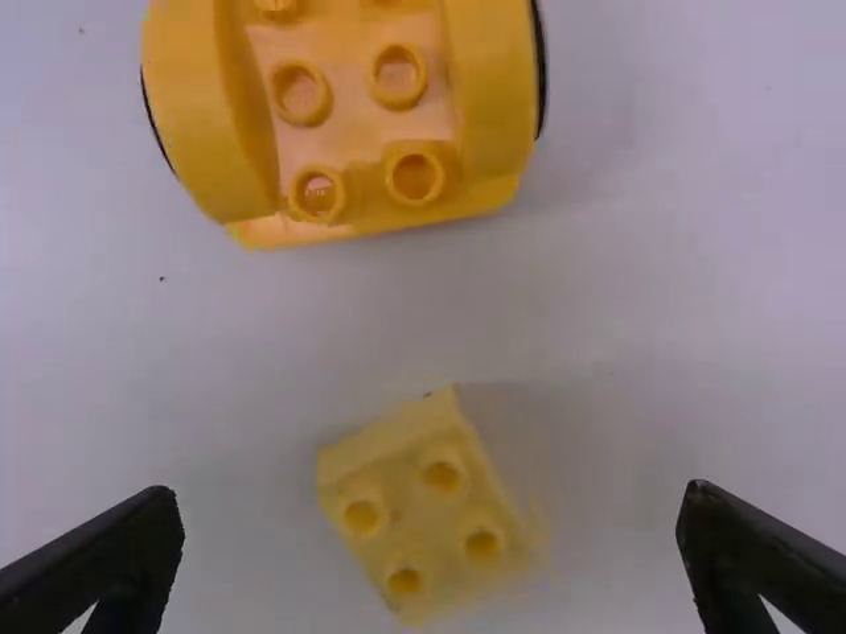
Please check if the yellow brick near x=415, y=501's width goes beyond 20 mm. yes
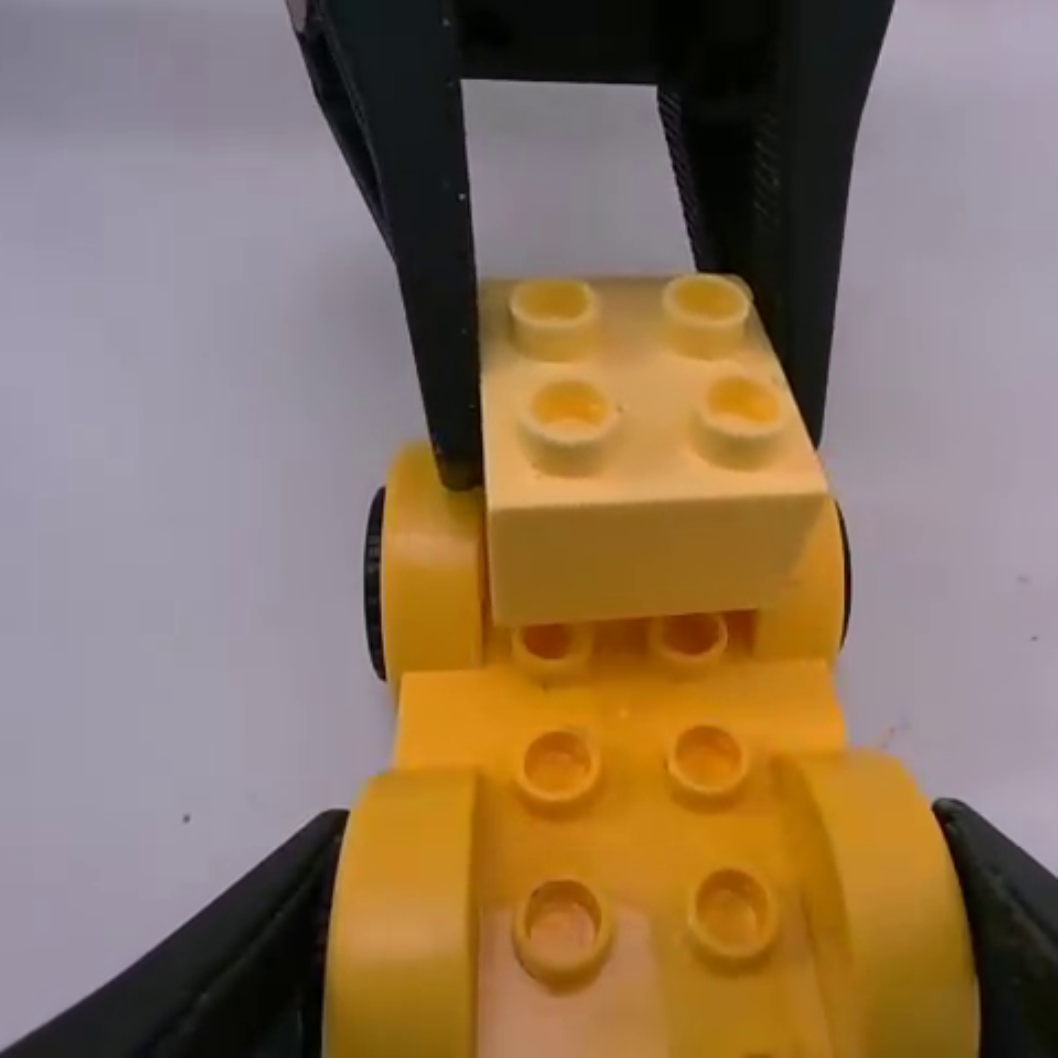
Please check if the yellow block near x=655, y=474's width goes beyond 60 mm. no
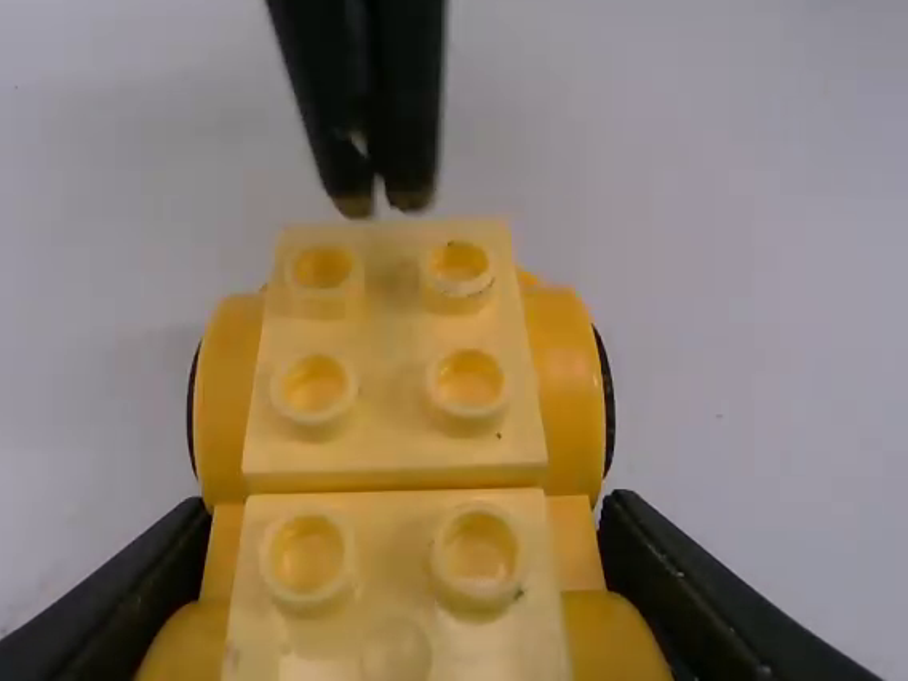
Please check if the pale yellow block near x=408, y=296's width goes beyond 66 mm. no
